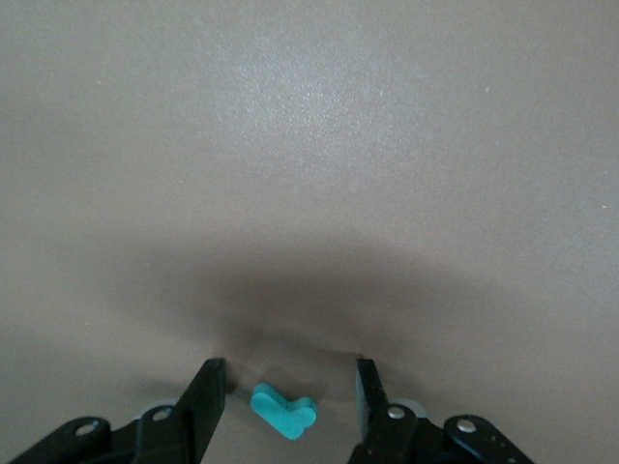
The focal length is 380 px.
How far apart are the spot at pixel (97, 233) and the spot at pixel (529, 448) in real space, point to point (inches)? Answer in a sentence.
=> They're about 7.9 in apart.
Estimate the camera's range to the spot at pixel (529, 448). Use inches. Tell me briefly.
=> 6.2 in, roughly.
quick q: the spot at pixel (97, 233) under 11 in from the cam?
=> yes
